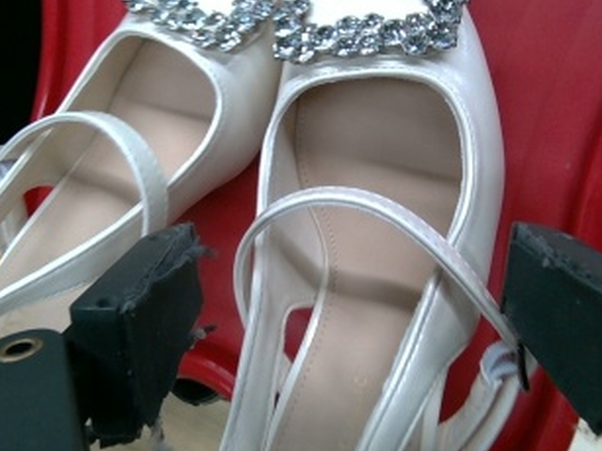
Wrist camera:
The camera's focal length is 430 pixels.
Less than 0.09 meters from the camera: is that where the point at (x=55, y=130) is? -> nope
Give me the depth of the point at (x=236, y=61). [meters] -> I'd estimate 0.144 meters.
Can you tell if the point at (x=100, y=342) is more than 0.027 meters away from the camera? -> yep
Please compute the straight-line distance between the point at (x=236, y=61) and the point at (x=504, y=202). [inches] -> roughly 4.2 inches
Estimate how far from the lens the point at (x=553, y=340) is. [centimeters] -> I'd estimate 7.4 centimeters.
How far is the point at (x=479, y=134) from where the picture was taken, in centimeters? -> It's roughly 12.0 centimeters from the lens.
